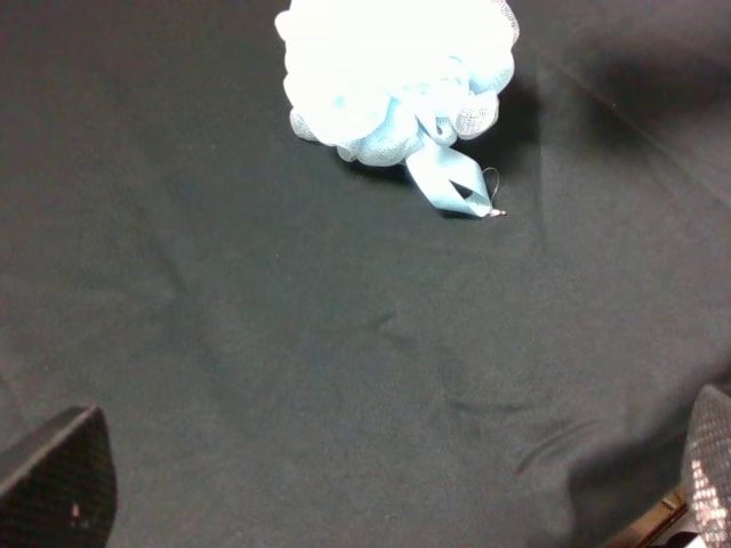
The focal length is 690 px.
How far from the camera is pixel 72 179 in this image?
0.42 m

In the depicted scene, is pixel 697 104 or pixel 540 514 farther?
pixel 697 104

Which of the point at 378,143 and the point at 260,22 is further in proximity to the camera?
the point at 260,22

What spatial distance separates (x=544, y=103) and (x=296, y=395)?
263 mm

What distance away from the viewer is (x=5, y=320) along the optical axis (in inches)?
14.74

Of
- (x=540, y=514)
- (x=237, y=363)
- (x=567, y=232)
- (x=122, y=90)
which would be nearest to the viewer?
(x=540, y=514)

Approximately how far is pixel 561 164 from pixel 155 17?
0.30 meters

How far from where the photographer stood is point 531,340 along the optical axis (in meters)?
0.38

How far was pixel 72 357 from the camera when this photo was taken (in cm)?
36.4

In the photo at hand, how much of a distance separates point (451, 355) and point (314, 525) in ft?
0.37

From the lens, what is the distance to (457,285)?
396 mm

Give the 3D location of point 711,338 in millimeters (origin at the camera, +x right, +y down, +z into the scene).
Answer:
(187, 33, 385)

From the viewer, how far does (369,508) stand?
1.084ft

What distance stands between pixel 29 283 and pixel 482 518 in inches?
10.69

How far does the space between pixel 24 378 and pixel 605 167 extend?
0.36 m

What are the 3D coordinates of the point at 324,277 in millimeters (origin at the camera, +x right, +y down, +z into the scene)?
(-27, 0, 395)

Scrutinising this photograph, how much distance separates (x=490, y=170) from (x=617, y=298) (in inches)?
4.38

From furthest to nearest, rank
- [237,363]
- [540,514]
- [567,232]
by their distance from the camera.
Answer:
1. [567,232]
2. [237,363]
3. [540,514]

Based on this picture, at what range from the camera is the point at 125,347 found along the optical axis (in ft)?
1.21

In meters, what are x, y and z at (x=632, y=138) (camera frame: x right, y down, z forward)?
(0.171, -0.092, 0.458)

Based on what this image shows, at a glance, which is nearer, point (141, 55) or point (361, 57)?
point (361, 57)

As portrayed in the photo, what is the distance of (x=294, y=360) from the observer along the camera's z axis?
368 millimetres

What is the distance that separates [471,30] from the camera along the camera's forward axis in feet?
1.25
